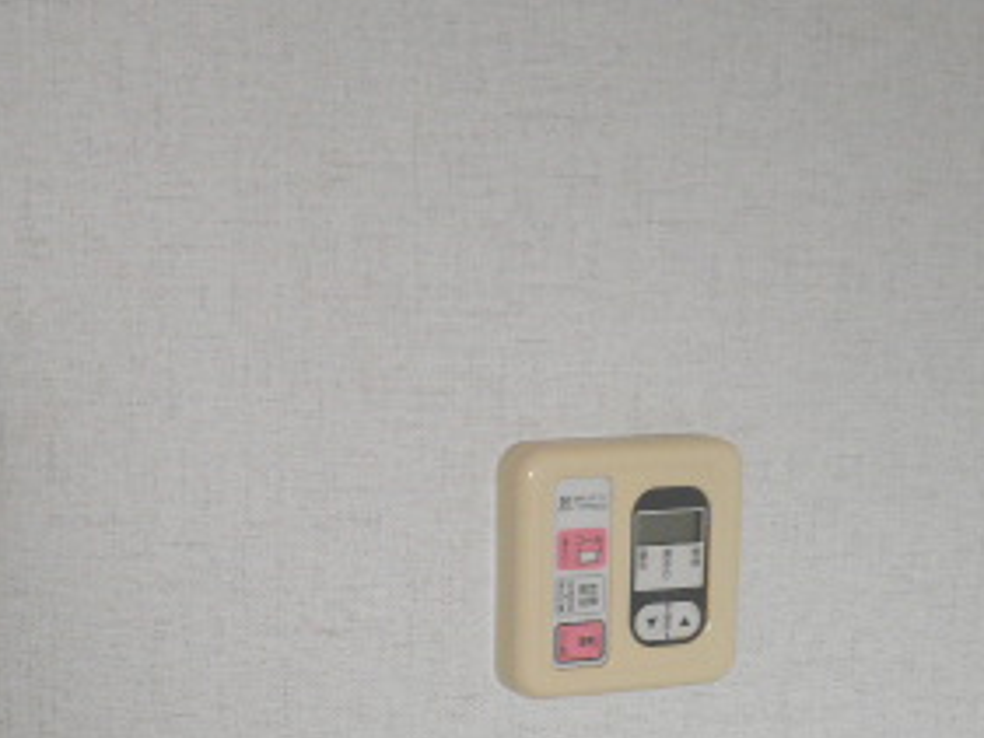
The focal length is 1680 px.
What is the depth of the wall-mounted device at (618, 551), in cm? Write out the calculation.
Edge pixels: (618, 437), (618, 693)
True size: about 12.2 cm
Size in pixels = 693 - 437 = 256 px
Distance from the camera = focal length * true size / size in pixels = 1680 * 12.2 / 256 = 80.1 cm
